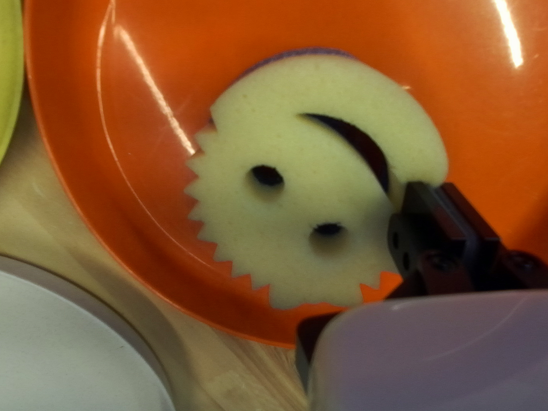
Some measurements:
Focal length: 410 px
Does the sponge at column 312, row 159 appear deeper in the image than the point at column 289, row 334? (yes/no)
No
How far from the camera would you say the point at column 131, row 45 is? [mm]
173 millimeters
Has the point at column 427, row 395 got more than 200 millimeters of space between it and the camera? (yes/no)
No
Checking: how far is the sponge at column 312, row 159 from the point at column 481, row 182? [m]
0.099 meters
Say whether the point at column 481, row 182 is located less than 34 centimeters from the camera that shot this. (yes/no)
Yes
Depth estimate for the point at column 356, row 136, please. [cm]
15.2 centimeters
